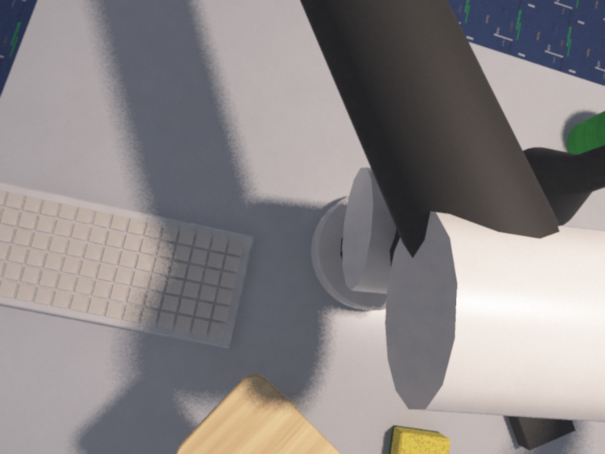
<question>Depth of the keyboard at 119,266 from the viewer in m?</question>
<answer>0.558</answer>
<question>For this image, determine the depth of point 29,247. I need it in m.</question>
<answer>0.549</answer>
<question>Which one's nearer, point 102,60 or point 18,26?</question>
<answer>point 102,60</answer>
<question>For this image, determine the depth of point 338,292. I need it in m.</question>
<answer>0.565</answer>
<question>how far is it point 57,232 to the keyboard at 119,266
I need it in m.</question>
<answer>0.077</answer>
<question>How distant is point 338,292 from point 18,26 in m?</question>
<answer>1.232</answer>
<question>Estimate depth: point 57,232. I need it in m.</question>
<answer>0.552</answer>
